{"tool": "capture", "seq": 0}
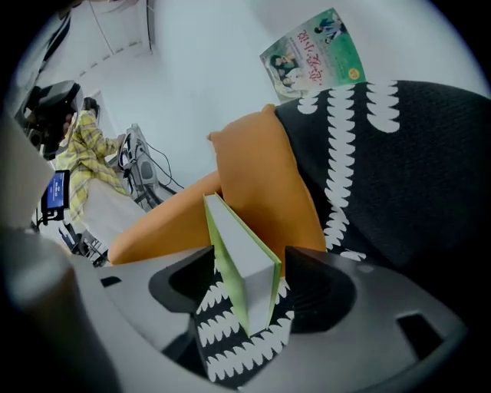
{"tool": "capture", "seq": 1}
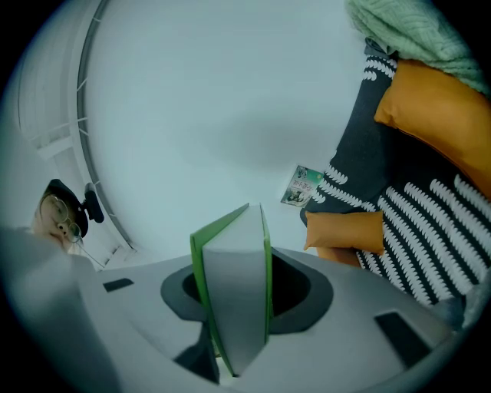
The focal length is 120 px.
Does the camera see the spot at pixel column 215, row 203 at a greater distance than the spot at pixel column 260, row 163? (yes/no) yes
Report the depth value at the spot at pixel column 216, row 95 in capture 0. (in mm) roughly 497 mm
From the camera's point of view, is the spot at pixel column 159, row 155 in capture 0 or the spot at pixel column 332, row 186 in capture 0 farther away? the spot at pixel column 159, row 155 in capture 0
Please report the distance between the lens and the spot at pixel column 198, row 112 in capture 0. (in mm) roughly 745 mm
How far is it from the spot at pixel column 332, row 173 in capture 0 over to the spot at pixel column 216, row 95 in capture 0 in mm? roughly 662 mm
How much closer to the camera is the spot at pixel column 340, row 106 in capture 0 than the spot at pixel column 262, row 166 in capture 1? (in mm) 396 mm
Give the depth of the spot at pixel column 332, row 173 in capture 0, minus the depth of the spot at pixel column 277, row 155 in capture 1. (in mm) -319 mm
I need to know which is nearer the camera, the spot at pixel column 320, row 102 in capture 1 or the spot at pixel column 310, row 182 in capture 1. the spot at pixel column 320, row 102 in capture 1
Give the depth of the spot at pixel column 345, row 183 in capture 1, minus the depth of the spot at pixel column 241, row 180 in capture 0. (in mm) 223 mm
